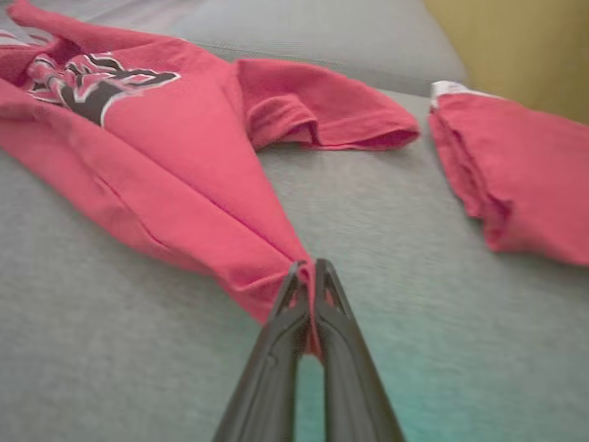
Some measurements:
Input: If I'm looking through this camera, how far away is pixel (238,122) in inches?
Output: approximately 7.2 in
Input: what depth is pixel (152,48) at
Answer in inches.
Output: approximately 9.4 in
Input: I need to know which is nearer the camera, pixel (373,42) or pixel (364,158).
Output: pixel (364,158)
